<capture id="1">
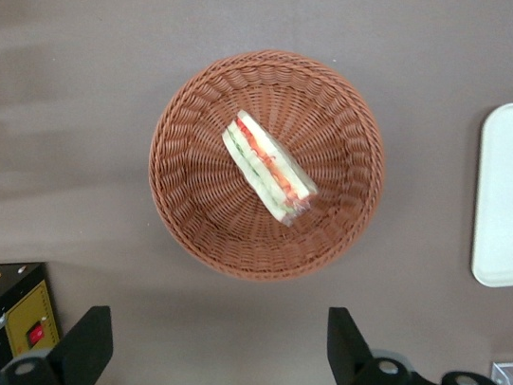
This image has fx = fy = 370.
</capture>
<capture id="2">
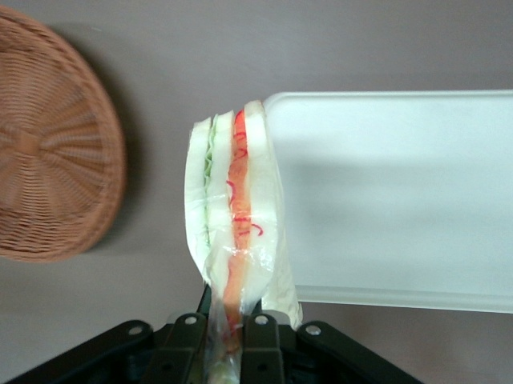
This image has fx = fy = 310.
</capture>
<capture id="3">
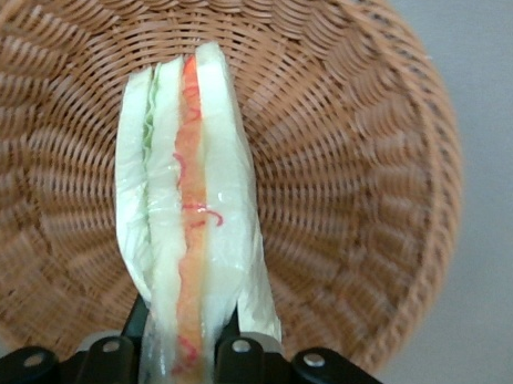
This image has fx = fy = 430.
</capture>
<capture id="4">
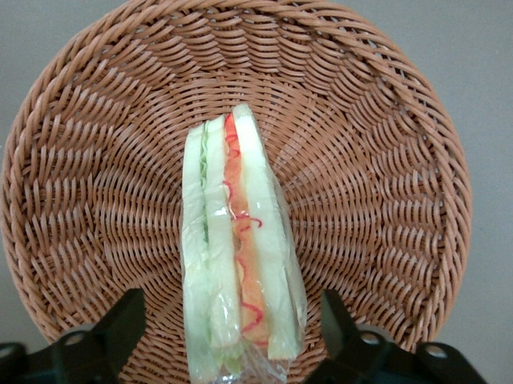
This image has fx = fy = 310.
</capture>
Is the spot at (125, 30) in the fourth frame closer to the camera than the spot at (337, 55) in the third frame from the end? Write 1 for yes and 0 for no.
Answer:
1
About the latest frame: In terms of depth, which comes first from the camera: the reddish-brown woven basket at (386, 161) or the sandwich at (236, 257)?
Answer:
The sandwich.
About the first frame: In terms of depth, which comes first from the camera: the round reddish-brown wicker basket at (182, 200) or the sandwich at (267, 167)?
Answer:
The sandwich.
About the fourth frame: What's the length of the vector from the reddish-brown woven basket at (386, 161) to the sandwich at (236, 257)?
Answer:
Roughly 13.0 cm.
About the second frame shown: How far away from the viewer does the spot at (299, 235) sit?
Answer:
Roughly 39.6 cm.
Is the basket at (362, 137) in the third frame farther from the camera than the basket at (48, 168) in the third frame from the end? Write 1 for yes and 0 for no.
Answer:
0
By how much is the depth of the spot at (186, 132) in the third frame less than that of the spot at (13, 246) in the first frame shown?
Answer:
38.7 cm.
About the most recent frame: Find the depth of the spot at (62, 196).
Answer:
Roughly 21.8 cm.
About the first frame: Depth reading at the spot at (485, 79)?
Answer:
Roughly 47.6 cm.
